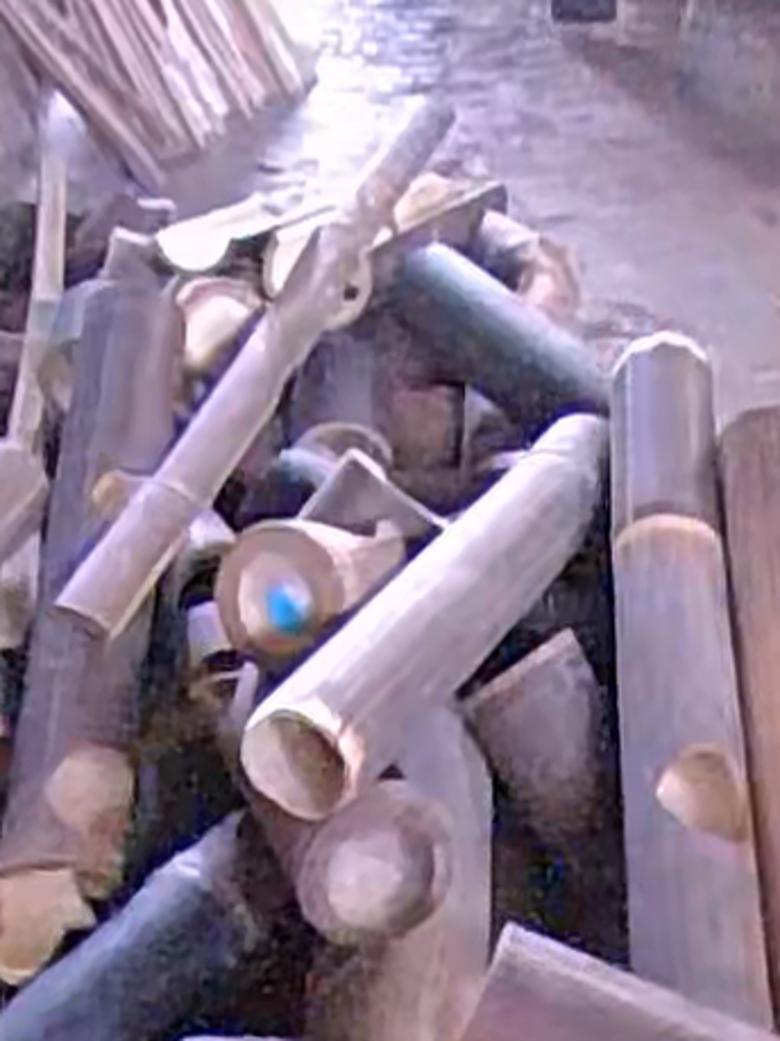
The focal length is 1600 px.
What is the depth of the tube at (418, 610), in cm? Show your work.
Edges: (256, 787), (608, 436)
Real size ≈ 26.1 cm
Apparent size = √((608 − 256)² + (787 − 436)²) = 497 px
Depth = focal length × real size ÷ apparent size = 1600 × 26.1 ÷ 497 = 84.0 cm
